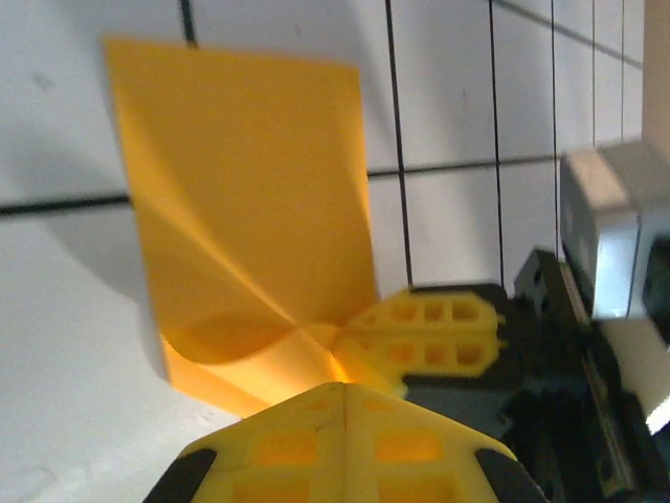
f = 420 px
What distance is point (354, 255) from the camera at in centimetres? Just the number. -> 18.2
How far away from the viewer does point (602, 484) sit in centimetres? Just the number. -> 12.4
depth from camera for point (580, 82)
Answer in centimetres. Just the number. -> 36.4
